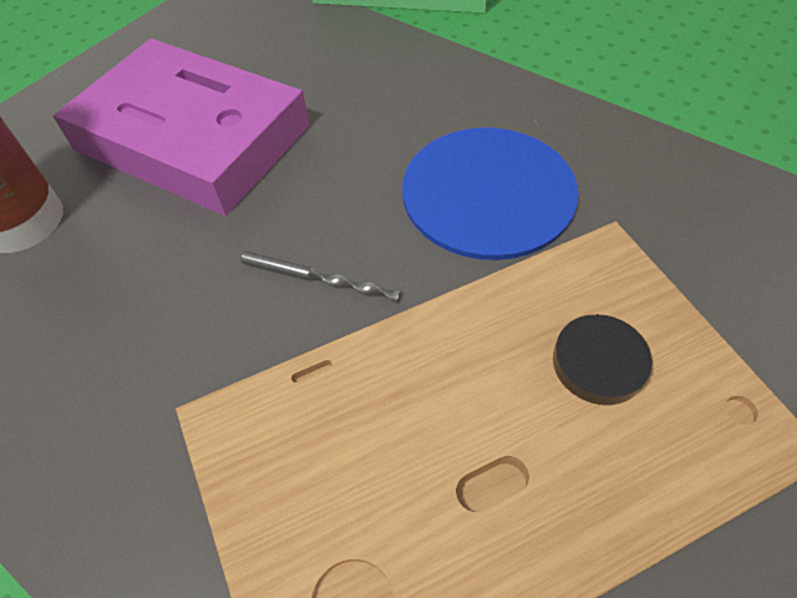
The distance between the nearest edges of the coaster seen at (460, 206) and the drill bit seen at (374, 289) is 0.034m.
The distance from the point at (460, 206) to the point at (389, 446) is 0.133m.
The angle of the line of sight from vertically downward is 34°.
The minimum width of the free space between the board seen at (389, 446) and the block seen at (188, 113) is 0.102m.
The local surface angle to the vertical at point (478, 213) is 90°.
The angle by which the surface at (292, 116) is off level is 90°.
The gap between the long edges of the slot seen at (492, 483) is 0.014m.
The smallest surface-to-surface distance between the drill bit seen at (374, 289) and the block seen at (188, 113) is 0.031m.
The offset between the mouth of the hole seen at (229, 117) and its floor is 0.004m.
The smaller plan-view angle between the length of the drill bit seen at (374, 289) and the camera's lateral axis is 18°.
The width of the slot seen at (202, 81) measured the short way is 0.007m.
